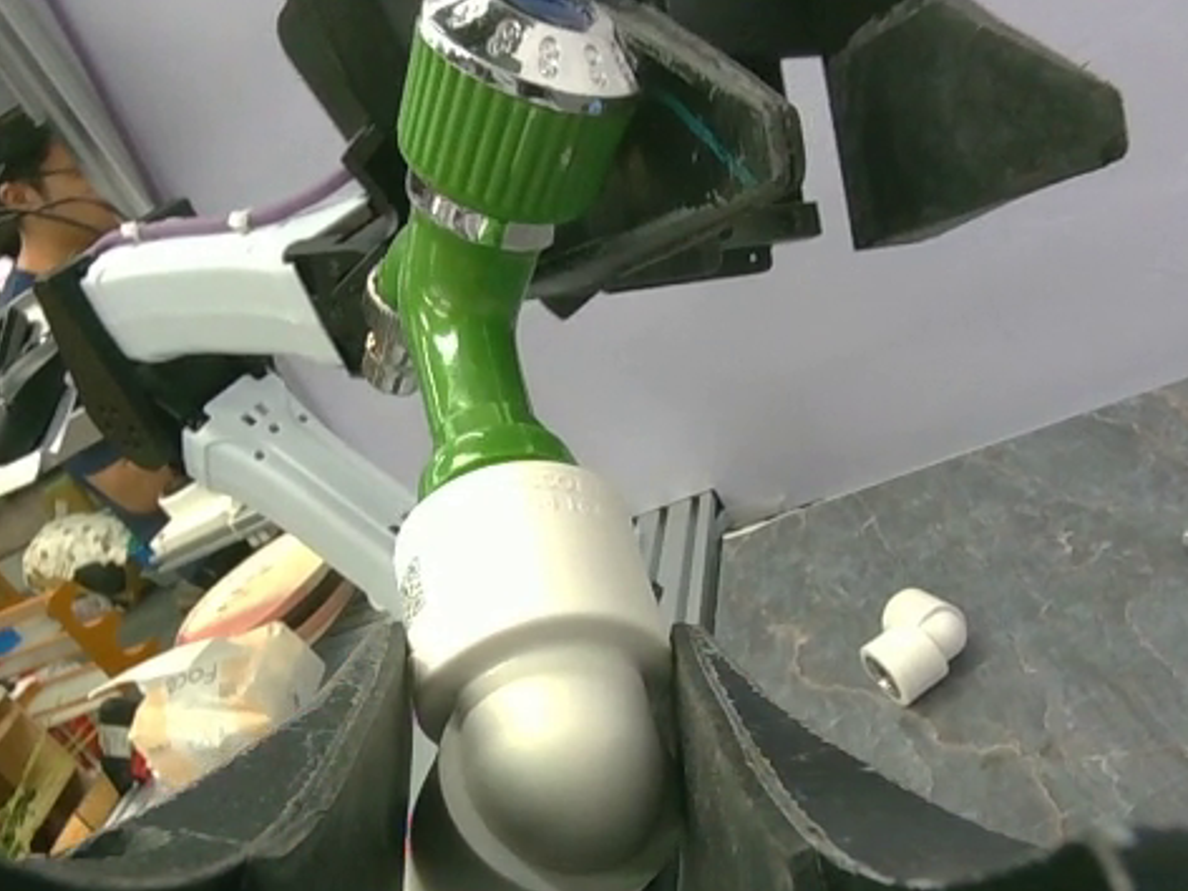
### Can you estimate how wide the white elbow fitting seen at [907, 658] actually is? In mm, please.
around 37 millimeters

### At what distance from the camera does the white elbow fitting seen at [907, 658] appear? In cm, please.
around 51.7 centimeters

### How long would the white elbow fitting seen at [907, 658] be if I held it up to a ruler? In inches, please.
around 2.3 inches

